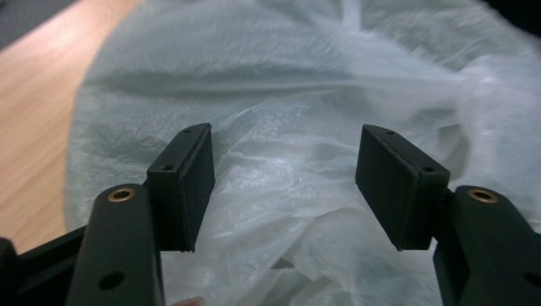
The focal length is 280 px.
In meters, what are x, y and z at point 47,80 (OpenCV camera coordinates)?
(-0.271, -0.088, 0.334)

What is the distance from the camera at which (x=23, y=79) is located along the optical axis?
332 mm

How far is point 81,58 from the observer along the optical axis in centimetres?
35.1

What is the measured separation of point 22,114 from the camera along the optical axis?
0.315 m

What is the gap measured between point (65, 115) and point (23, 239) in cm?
13.8

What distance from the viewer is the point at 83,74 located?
34.2 cm

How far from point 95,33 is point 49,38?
56mm

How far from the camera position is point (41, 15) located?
0.373 meters

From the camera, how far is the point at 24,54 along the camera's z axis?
346 mm

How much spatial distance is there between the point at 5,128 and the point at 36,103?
0.039 metres

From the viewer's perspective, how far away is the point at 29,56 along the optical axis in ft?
1.134

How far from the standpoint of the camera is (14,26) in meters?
0.363

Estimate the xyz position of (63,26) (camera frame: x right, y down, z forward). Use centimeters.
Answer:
(-27.9, -17.1, 36.9)

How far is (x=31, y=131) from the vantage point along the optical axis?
0.307 metres

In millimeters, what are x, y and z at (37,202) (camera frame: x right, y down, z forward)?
(-236, 50, 279)
